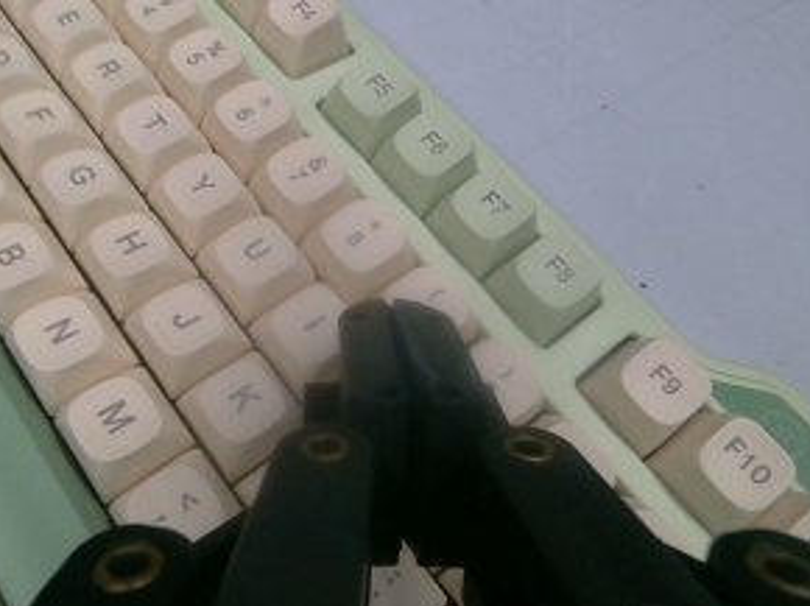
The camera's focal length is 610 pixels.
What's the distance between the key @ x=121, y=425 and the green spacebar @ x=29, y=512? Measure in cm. I get 2 centimetres.
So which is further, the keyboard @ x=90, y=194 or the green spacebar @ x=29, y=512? Probably the keyboard.
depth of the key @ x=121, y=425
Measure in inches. Roughly 4 inches from the viewpoint.
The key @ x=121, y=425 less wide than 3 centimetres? yes
